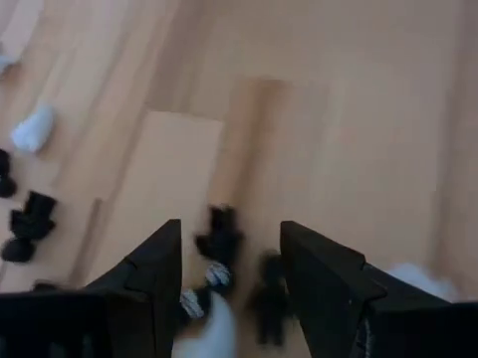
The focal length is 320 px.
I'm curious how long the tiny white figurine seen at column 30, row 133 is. 1.0 inches
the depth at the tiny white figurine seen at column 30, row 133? 6.5 inches
